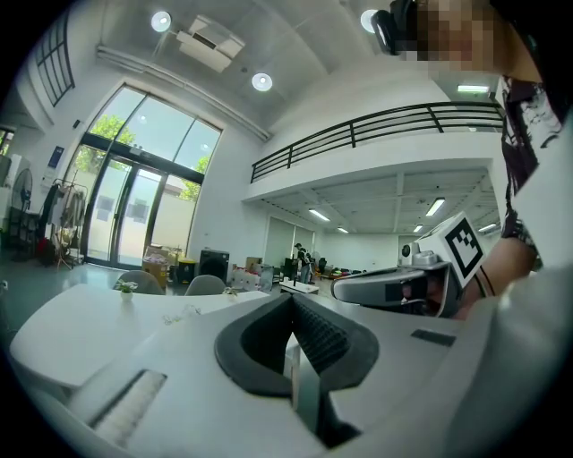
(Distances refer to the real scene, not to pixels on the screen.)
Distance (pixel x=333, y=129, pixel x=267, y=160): 2.26 m.
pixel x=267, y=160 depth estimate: 4.03 m.
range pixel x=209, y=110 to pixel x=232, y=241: 4.17 m.
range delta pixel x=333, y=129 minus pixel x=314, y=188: -0.75 m.
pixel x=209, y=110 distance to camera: 3.01 m.
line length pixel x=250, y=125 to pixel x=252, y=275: 4.76 m.
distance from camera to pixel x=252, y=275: 3.38 m.
